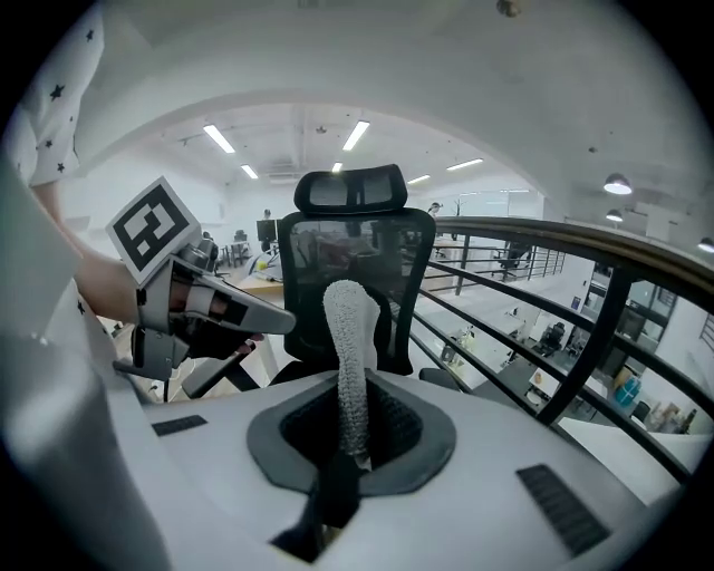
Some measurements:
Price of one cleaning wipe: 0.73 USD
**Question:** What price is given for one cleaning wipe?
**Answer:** 0.73 USD

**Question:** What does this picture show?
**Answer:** A wide-angle view of a bright white office with a black mesh chair behind a desk, a pale textured cloth held up in front, a person's arm with a gripper device and a square marker on the left, and a railing overlooking a lower floor on the right.

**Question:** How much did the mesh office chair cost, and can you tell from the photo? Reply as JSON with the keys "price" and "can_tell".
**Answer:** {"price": null, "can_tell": false}

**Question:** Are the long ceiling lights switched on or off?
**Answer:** Switched on

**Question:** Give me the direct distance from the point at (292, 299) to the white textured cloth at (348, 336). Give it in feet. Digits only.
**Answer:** 1.7

